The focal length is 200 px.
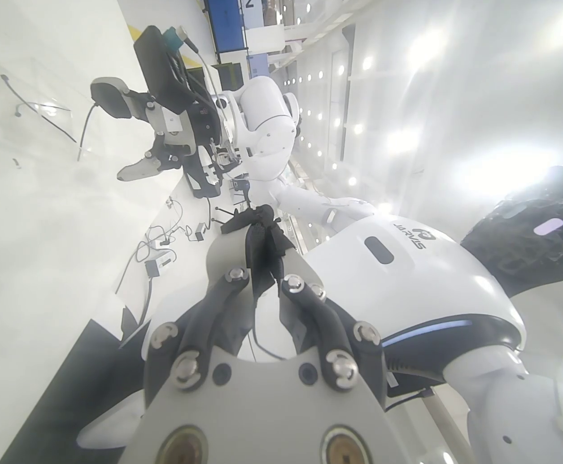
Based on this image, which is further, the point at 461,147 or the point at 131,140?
the point at 461,147

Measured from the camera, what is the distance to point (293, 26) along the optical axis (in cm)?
509.2

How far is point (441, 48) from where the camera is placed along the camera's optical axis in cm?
356.4

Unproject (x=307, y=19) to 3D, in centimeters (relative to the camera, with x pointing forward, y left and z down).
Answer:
(516.2, -63.0, -544.9)

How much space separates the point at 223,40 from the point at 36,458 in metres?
6.235

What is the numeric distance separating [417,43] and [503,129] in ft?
7.284

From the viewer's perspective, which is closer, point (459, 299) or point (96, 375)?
point (459, 299)

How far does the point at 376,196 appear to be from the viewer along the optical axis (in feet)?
16.894

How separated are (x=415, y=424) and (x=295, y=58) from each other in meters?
8.535

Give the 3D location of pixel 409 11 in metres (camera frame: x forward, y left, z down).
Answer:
(3.827, -2.335, -4.054)

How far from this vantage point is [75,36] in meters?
0.337

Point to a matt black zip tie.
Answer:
(229, 226)

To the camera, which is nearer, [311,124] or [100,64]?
[100,64]

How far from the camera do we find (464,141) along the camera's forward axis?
352.2 centimetres

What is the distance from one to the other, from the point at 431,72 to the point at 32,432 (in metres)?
5.651

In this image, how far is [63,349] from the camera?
0.247m

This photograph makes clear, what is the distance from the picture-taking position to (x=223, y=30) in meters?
4.267

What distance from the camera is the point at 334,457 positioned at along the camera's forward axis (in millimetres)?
45
